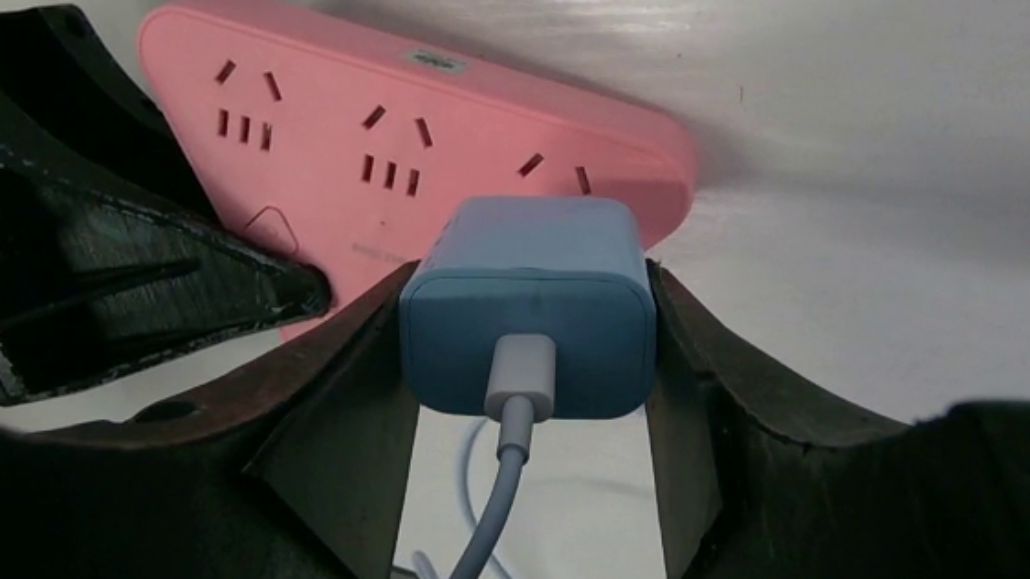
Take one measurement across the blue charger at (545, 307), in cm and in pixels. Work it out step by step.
Real size ≈ 4.1 cm
Edge pixels: (400, 307), (653, 307)
Apparent size = 653 - 400 = 253 px
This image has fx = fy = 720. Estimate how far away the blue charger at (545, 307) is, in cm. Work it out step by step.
Depth = focal length * real size / apparent size = 720 * 4.1 / 253 = 11.7 cm
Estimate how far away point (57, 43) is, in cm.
21.4
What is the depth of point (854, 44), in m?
0.176
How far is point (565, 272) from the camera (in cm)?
11.5
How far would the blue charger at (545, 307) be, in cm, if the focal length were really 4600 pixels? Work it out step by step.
Depth = focal length * real size / apparent size = 4600 * 4.1 / 253 = 74.5 cm
